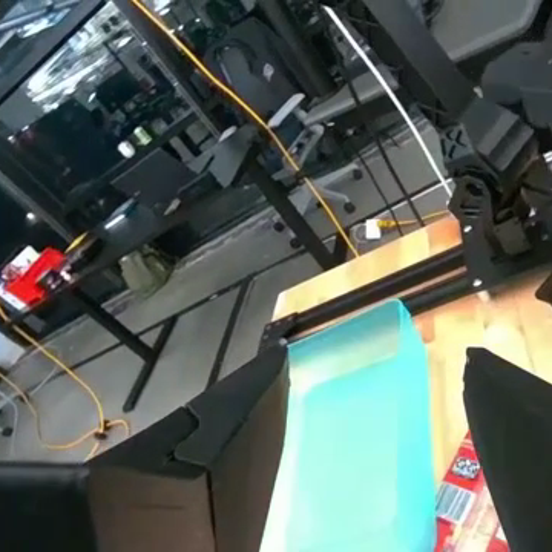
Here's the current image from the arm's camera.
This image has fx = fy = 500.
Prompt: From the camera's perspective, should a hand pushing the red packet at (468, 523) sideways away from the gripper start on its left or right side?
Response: left

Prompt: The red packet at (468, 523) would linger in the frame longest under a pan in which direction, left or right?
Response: right

